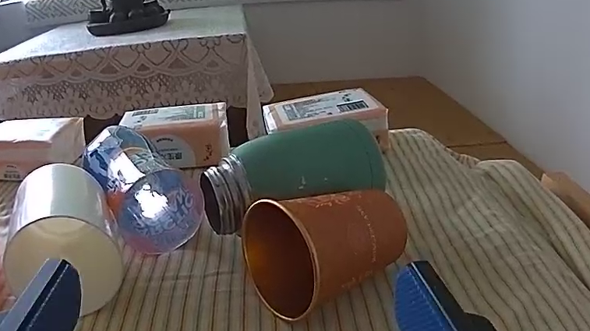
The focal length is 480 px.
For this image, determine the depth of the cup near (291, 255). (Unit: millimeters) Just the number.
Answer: 299
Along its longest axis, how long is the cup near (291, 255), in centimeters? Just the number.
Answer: 10.0
